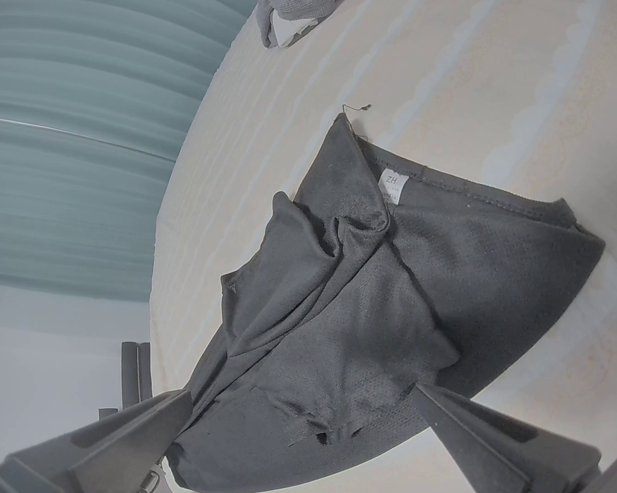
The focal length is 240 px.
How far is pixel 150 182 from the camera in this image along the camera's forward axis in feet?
4.63

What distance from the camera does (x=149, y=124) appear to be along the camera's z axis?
1.18m

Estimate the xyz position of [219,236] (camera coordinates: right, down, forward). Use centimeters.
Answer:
(-13.7, -1.7, 35.5)

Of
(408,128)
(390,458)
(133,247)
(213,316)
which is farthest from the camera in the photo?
(133,247)

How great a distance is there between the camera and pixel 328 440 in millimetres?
121

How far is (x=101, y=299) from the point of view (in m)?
1.84

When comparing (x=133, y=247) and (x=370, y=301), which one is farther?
(x=133, y=247)

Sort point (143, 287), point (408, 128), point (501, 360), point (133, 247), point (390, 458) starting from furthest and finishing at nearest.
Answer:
point (143, 287) → point (133, 247) → point (408, 128) → point (390, 458) → point (501, 360)

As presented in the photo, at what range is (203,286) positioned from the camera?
0.37 m

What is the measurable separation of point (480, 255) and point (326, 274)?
86 mm

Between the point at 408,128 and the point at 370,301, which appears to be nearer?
the point at 370,301

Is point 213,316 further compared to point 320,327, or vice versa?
point 213,316

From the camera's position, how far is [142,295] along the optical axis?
208.2 cm

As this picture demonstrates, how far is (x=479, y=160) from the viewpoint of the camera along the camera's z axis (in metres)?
0.11

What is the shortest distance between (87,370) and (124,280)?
911 mm

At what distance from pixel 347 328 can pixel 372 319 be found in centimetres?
1.7

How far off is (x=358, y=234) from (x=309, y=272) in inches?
1.60

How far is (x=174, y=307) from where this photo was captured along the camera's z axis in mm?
519

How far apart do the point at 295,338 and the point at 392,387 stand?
0.08m

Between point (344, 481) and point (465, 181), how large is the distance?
200 mm

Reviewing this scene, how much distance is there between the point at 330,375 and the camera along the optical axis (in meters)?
0.13

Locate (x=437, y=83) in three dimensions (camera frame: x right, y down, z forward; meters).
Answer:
(0.087, -0.112, 0.134)

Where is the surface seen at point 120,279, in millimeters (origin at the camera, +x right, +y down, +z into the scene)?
(-1758, 264, 1824)
